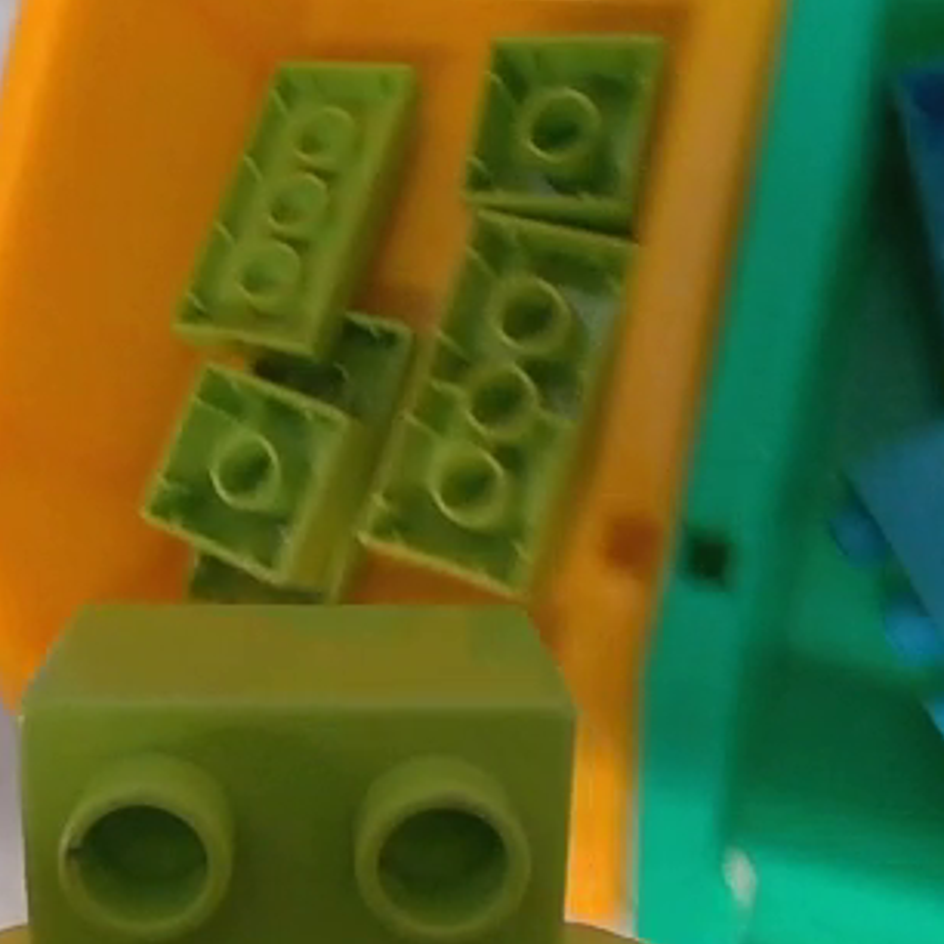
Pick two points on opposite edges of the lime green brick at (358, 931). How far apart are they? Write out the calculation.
True size ≈ 3.2 cm
Opposite edges: (32, 931), (559, 931)
Apparent size = 559 - 32 = 527 px
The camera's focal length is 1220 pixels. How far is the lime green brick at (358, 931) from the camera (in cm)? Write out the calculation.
Depth = focal length · true size / apparent size = 1220 · 3.2 / 527 = 7.4 cm
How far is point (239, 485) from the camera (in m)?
0.22
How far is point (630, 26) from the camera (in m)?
0.23
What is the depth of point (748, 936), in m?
0.17
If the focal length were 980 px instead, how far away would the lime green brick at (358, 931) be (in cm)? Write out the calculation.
Depth = focal length · true size / apparent size = 980 · 3.2 / 527 = 6.0 cm
